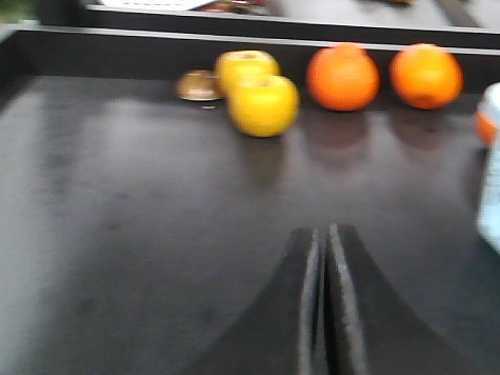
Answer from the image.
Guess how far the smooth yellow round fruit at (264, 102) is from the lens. Close to 638 millimetres.
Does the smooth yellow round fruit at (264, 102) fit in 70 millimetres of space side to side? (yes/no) no
